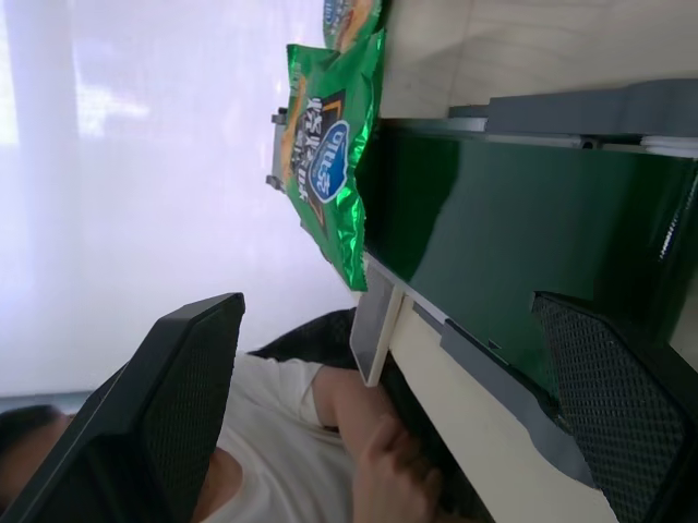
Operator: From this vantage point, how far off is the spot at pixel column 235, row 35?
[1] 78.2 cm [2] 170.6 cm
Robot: [1] 78.2 cm
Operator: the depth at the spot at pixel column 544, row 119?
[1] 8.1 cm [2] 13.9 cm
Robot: [2] 13.9 cm
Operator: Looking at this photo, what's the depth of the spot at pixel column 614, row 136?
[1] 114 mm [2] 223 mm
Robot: [1] 114 mm
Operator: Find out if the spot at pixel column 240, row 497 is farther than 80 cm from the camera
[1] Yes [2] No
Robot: [2] No
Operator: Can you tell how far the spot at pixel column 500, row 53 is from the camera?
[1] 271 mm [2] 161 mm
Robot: [1] 271 mm
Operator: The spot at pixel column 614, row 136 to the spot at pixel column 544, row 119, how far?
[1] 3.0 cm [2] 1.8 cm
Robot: [1] 3.0 cm
